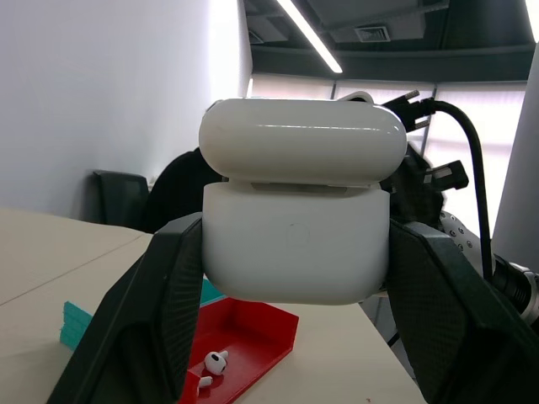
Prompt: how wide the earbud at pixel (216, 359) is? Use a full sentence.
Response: The width of the earbud at pixel (216, 359) is 2 cm.

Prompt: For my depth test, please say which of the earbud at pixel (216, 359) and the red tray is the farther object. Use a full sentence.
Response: Ranking the earbud at pixel (216, 359) and the red tray by depth, the farther comes out as the red tray.

